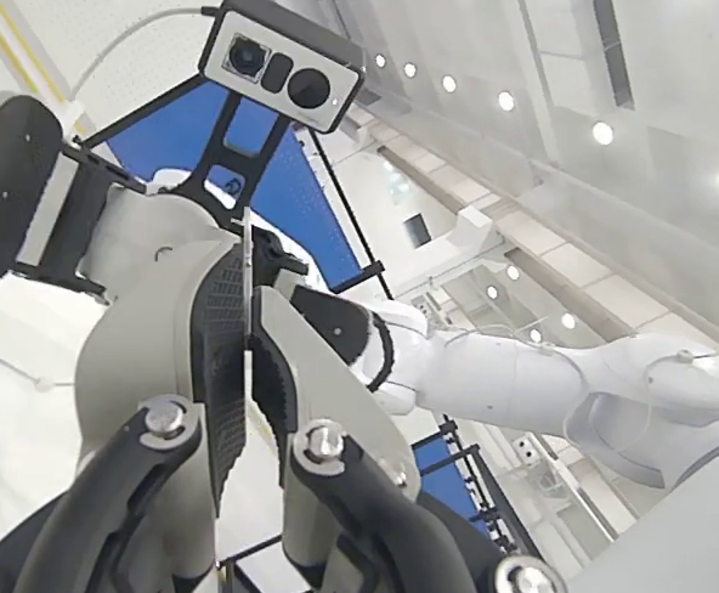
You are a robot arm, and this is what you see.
| distance camera to the spot at pixel (482, 185) (m) | 9.72 |
| distance camera to the spot at pixel (34, 47) (m) | 2.69 |
| depth diff the spot at pixel (677, 38) - the spot at pixel (11, 13) (m) | 4.38 |
| the spot at pixel (391, 117) distance from viewpoint (m) | 10.57 |
| the spot at pixel (11, 13) to the spot at pixel (672, 232) straight line (m) | 8.14 |
| true distance the spot at pixel (482, 185) to the spot at pixel (408, 221) (m) | 1.44 |
| depth at the spot at pixel (408, 221) (m) | 9.22 |
